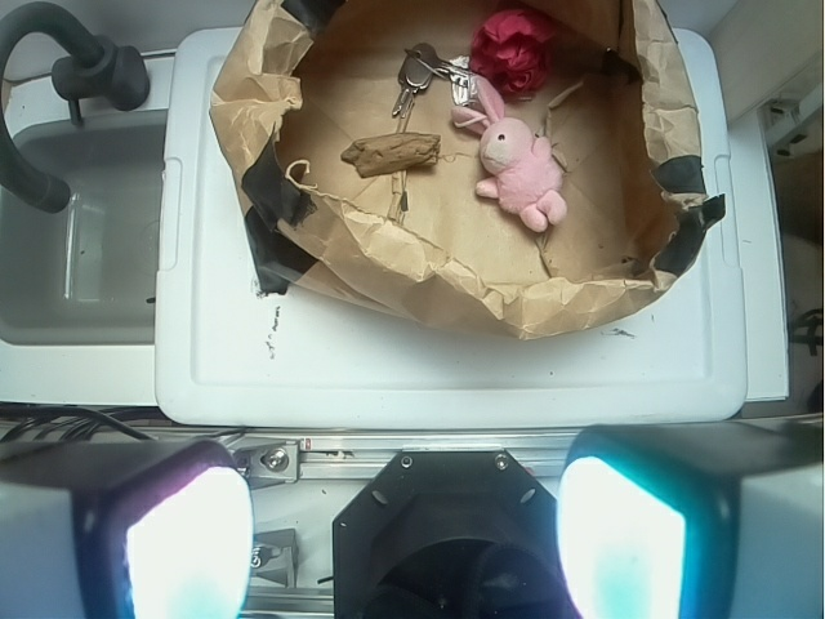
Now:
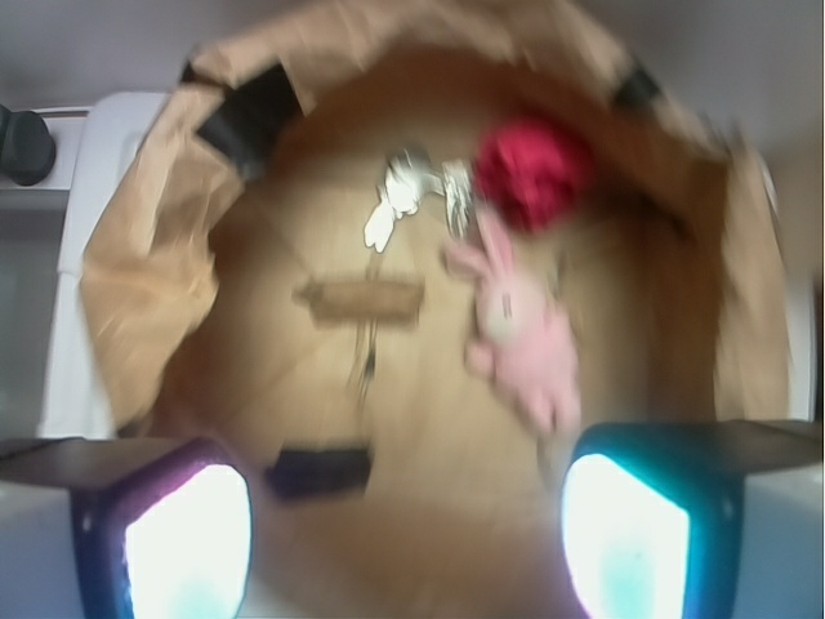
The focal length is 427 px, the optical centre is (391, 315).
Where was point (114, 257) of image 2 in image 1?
[237, 80]
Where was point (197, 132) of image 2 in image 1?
[284, 4]
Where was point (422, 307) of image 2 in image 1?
[439, 159]
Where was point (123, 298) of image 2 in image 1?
[245, 103]
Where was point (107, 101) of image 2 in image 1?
[191, 37]
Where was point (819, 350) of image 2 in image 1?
[774, 174]
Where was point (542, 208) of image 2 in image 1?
[523, 71]
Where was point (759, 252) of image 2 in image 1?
[658, 38]
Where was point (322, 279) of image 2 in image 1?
[363, 141]
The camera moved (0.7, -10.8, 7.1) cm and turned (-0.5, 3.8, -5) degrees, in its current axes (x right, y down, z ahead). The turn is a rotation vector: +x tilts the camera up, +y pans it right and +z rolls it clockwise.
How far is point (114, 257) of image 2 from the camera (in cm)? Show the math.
Same point in image 1: (237, 80)
Lens distortion: too large to triangulate
Depth ~ 12.9 cm
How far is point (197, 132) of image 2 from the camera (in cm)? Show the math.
Same point in image 1: (284, 4)
Lens distortion: too large to triangulate
Depth ~ 13.2 cm
